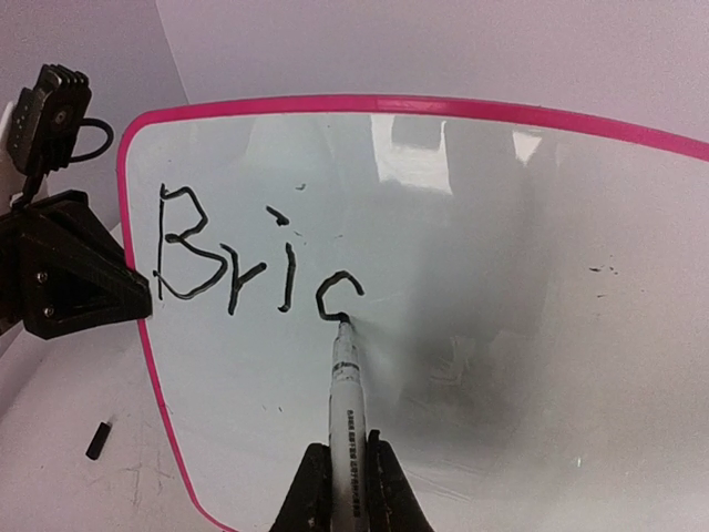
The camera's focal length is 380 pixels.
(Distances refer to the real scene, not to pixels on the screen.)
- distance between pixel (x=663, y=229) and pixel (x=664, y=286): 0.019 meters
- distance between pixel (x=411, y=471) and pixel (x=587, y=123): 0.149 meters
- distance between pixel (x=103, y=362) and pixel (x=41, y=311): 0.279 meters
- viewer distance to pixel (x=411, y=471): 0.149 meters
